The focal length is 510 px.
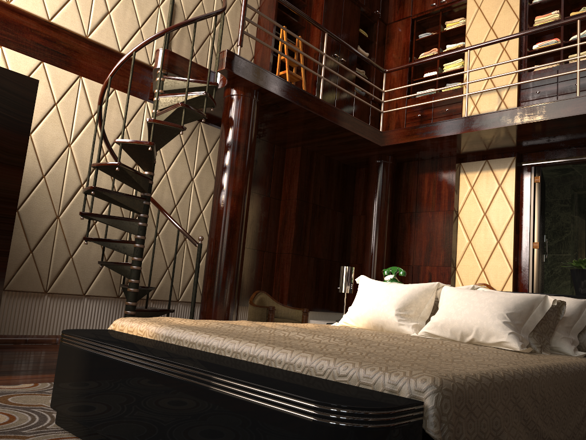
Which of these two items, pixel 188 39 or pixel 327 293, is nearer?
pixel 188 39

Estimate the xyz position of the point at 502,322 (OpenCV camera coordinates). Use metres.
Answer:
(0.88, 0.43, 2.13)

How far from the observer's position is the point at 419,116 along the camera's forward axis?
20.2ft

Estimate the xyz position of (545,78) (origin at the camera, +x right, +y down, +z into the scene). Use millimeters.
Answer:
(2216, -1242, 4451)

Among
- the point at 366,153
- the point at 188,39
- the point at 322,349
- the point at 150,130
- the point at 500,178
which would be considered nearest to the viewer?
the point at 322,349

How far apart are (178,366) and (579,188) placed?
629 centimetres

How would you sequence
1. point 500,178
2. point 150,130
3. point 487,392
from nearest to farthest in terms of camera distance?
point 487,392, point 150,130, point 500,178

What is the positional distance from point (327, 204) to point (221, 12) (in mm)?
2652

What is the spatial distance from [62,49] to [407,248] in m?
3.98

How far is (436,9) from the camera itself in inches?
247

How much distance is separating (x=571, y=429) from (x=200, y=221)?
381 centimetres

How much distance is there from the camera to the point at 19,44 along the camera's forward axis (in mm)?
3911

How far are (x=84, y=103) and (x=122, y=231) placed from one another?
3.62 feet

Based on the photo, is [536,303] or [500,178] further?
[500,178]

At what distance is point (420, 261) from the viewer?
5.65 metres

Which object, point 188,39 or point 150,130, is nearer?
point 150,130

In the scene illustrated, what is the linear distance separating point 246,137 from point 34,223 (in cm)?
177

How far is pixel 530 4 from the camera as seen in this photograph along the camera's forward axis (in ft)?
18.2

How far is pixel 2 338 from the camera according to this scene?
3.62 metres

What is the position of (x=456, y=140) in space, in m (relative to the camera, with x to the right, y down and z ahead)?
(1.63, -0.80, 5.06)

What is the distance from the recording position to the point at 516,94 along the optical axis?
5329 millimetres

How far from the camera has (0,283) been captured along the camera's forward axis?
2.57 m

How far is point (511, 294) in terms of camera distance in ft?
7.40
